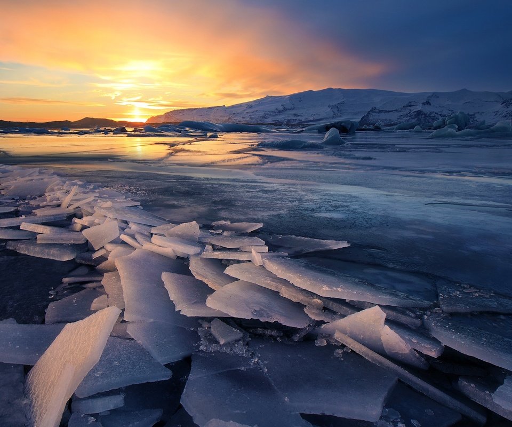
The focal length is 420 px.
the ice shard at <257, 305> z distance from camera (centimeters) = 198.3
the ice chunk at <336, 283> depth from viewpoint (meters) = 2.129
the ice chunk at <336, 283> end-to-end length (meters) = 0.852
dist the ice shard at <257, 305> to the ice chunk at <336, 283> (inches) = 17.0
